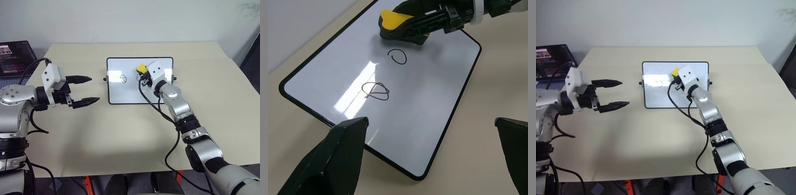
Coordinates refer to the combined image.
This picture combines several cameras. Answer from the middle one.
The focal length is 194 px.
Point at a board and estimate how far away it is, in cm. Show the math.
Position in the image: (422, 111)
Edges: (334, 34), (454, 111)
Size in pixels = √((454 − 334)² + (111 − 34)²) = 143 px
True size ≈ 19.2 cm
Distance = focal length × true size ÷ size in pixels = 194 × 19.2 ÷ 143 = 26.0 cm
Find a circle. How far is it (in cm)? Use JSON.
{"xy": [397, 56], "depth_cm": 27.3}
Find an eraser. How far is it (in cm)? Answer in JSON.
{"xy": [394, 23], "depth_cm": 25.1}
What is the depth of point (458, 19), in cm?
23.6
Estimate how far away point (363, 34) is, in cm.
26.1
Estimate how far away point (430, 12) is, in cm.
26.9
